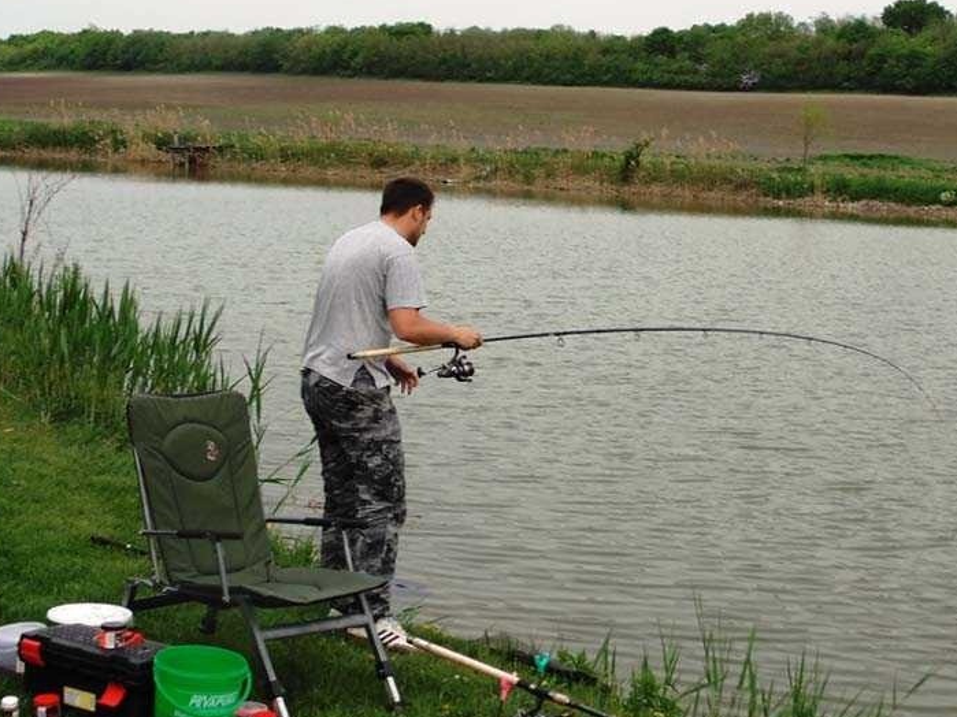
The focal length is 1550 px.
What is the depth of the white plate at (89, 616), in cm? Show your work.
Opposite edges: (46, 612), (132, 617)
Real span ≈ 30.3 cm
Span in pixels = √((132 - 46)² + (617 - 612)²) = 86 px
Distance = focal length × real span / span in pixels = 1550 × 30.3 / 86 = 546.1 cm
